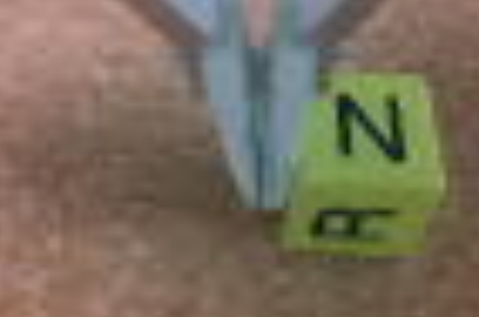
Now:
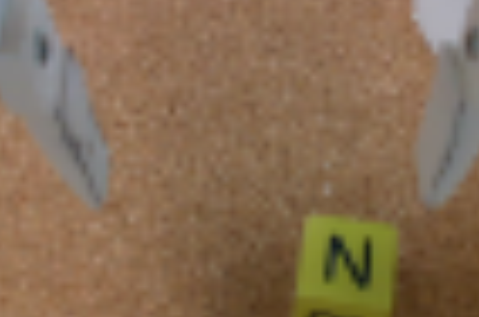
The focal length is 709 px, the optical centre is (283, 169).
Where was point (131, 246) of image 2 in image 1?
hidden
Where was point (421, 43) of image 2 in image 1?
out of view
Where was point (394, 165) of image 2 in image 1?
out of view
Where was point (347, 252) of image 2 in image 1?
out of view
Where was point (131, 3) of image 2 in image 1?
out of view
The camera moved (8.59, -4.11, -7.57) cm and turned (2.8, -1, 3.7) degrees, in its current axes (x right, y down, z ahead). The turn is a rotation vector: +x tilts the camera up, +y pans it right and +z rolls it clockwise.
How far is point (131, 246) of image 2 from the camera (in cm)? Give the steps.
Same point in image 1: hidden, so can't triangulate
Depth ≈ 29.3 cm
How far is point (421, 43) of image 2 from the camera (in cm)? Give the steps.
Same point in image 1: out of view, so can't triangulate
Depth ≈ 37.0 cm
